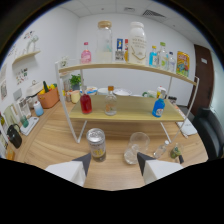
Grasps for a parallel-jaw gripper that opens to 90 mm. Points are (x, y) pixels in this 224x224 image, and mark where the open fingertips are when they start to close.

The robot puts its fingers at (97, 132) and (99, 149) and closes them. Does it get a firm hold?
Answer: No

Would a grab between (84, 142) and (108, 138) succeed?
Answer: Yes

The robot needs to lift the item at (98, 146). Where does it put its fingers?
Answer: [[84, 143], [108, 139]]

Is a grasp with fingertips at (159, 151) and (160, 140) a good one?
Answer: No

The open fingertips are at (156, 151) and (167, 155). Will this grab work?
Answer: No

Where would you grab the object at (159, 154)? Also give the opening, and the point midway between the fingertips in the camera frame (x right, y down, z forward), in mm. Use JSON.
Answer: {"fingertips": [[158, 145], [168, 149]], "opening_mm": 49, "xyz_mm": [201, 137, 278]}

